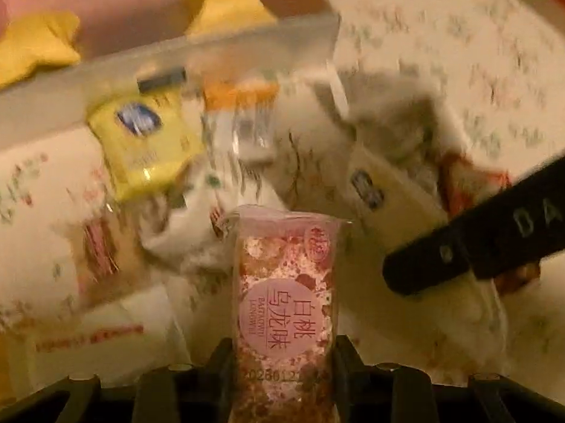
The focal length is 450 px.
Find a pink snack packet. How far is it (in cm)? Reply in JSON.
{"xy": [285, 303], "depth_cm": 14.2}
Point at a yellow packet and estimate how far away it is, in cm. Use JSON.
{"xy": [144, 134], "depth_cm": 24.0}
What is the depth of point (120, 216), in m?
0.216
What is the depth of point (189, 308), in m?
0.219
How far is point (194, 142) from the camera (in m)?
0.243
